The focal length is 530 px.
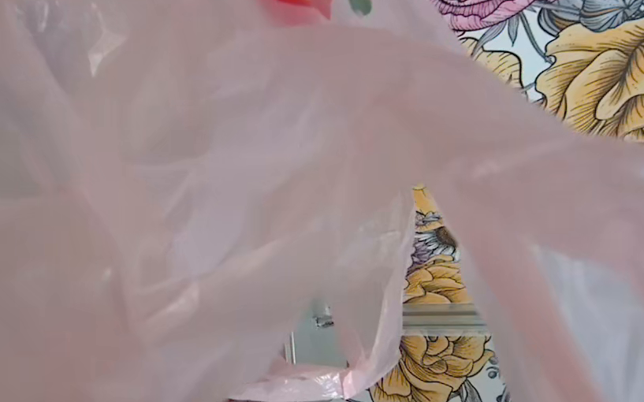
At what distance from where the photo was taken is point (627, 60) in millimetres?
637

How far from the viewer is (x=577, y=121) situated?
2.283 feet

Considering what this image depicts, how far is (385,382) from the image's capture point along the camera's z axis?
99.2cm

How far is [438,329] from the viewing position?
1.029 m
